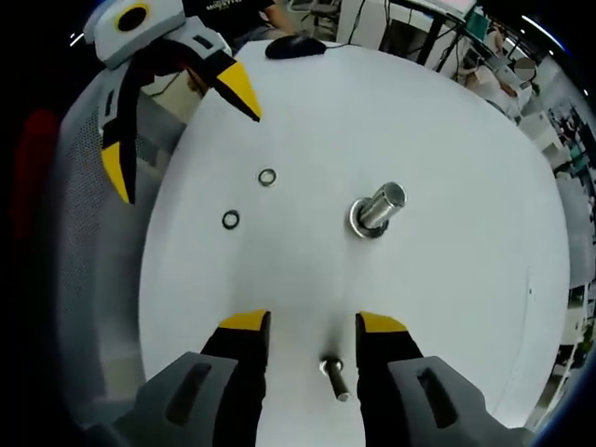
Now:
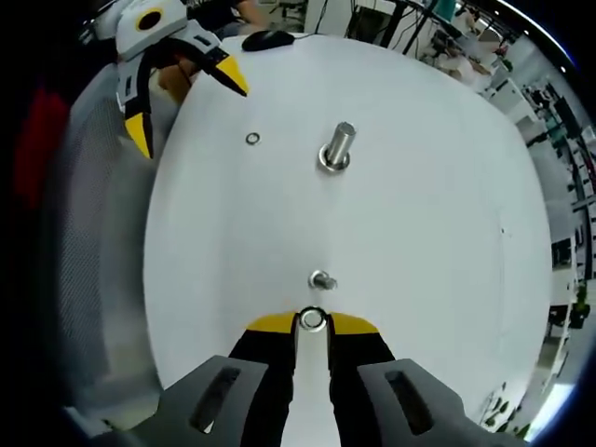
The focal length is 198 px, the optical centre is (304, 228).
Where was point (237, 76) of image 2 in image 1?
[248, 93]
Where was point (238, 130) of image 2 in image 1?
[251, 163]
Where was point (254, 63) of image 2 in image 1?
[275, 75]
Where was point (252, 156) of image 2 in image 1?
[266, 200]
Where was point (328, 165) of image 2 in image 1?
[360, 228]
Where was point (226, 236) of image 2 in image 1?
[227, 302]
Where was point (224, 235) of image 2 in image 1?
[224, 300]
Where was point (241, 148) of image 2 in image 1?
[253, 188]
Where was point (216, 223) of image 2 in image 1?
[215, 285]
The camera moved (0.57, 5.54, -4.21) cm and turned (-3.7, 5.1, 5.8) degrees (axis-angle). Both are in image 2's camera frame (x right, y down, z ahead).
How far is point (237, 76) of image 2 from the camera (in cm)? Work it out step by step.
In image 1: (248, 93)
Lens distortion: too large to triangulate
Depth by eye ≈ 14.5 cm
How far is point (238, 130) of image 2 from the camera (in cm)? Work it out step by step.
In image 1: (251, 163)
Lens distortion: too large to triangulate
Depth by eye ≈ 22.7 cm
